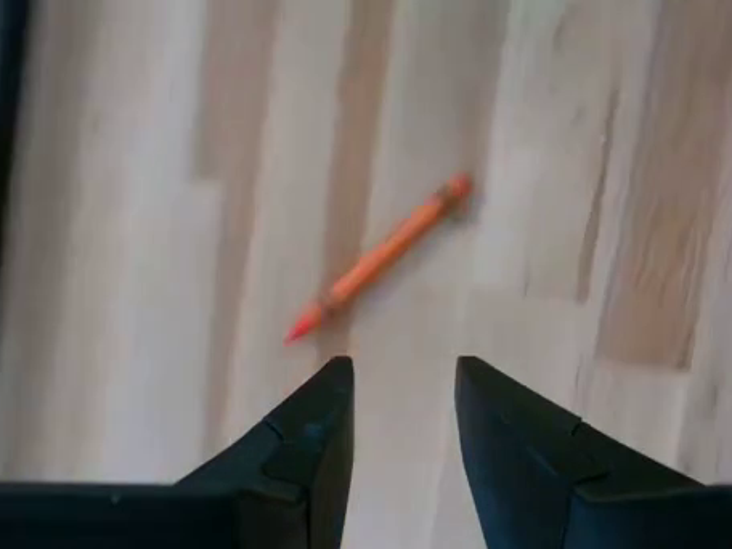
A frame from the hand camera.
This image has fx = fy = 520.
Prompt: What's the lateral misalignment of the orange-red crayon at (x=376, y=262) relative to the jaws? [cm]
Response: Roughly 0.5 centimeters left for the orange-red crayon at (x=376, y=262).

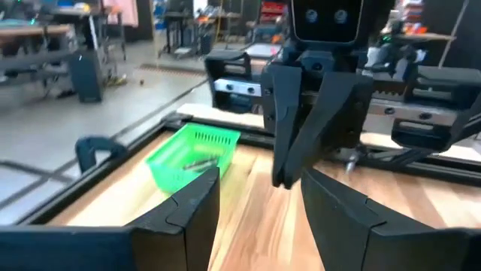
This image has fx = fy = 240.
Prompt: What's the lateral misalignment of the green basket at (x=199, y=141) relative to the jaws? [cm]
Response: Roughly 9.8 centimeters left for the green basket at (x=199, y=141).

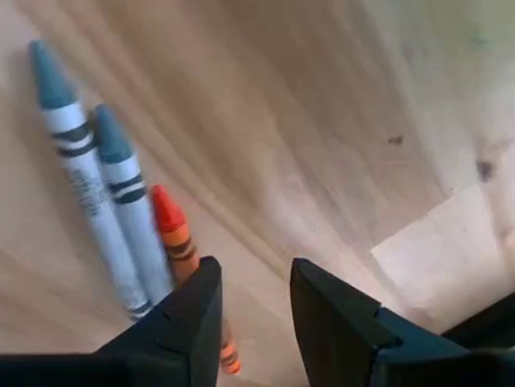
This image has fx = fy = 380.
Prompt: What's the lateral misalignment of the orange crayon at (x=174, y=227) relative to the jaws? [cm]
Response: Roughly 2.5 centimeters left for the orange crayon at (x=174, y=227).

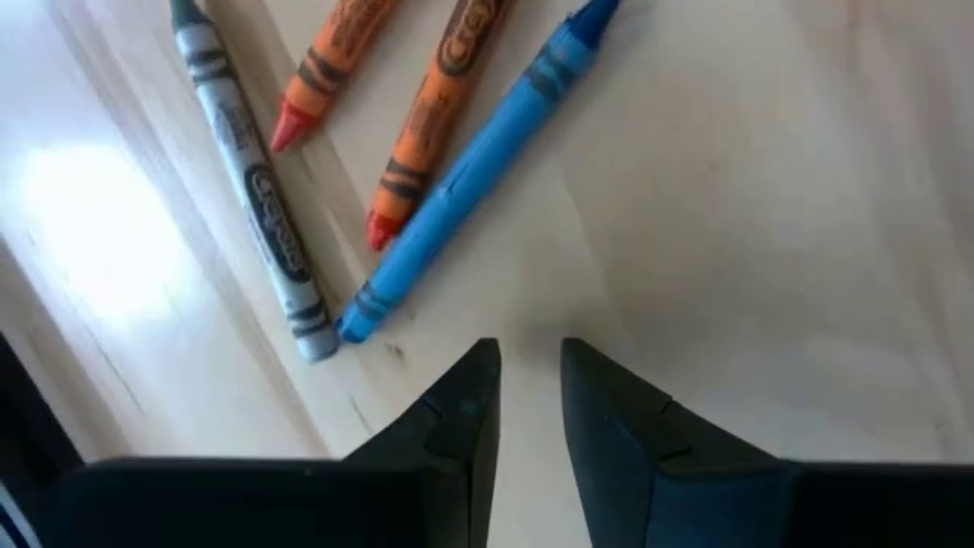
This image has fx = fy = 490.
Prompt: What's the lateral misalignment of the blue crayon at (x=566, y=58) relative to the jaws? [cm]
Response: Roughly 0.4 centimeters right for the blue crayon at (x=566, y=58).

